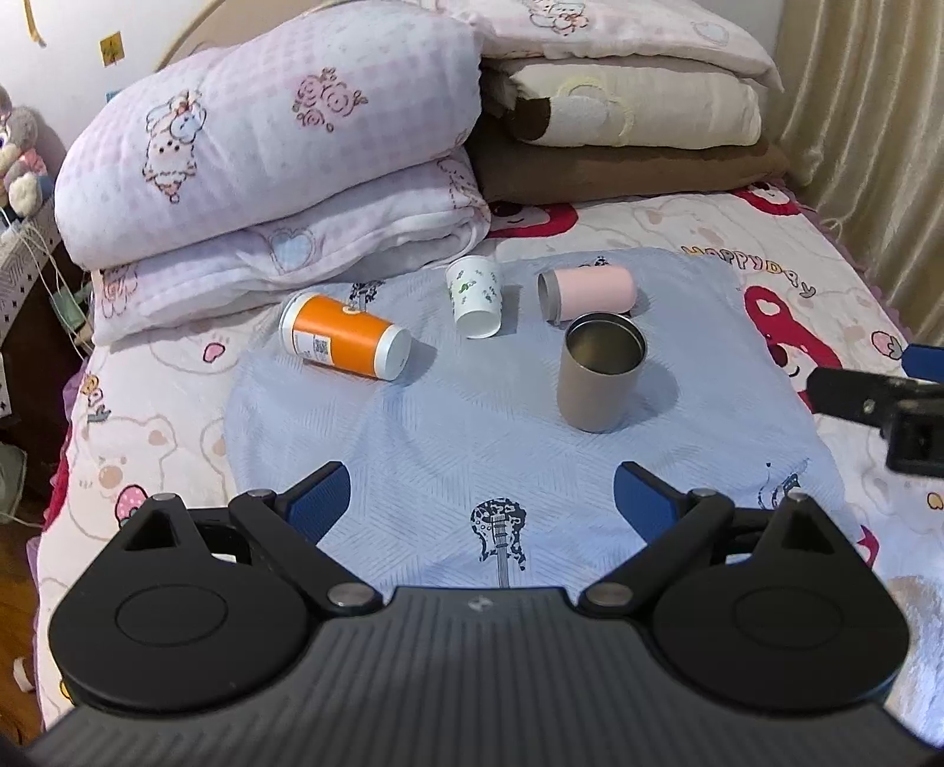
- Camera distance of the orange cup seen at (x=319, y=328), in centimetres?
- 44.5 centimetres
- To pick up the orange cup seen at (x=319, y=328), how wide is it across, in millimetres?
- 66 millimetres
